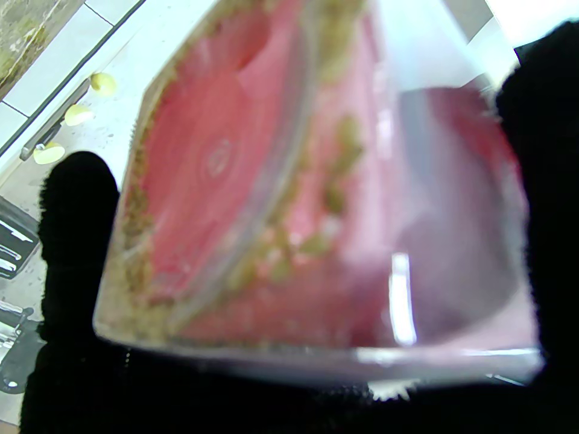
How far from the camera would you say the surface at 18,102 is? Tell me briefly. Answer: 19.6 inches.
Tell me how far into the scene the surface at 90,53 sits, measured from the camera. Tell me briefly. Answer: About 22.2 inches from the camera.
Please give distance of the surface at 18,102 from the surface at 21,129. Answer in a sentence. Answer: That's roughly 1.8 inches.
